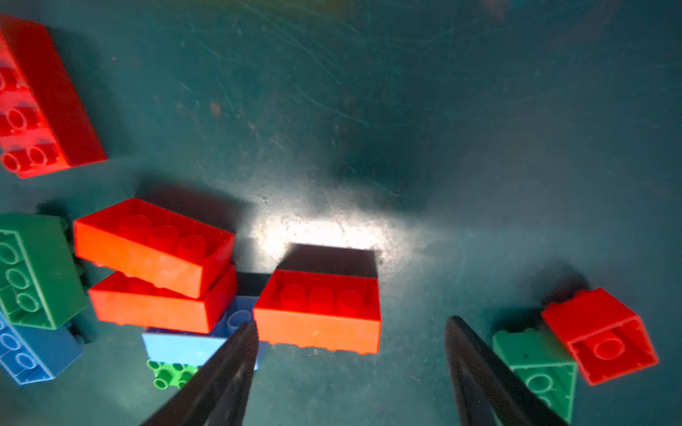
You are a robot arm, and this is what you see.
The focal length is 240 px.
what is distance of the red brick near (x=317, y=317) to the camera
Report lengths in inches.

4.4 in

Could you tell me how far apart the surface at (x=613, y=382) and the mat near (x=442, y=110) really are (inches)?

7.9 in

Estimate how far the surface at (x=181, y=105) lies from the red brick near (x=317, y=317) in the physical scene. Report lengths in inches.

4.7 in

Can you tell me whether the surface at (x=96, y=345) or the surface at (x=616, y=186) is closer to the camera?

The surface at (x=616, y=186)

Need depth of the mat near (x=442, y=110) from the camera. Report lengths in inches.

4.4 in

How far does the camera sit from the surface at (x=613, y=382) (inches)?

6.0 in

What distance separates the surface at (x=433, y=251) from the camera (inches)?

5.3 in

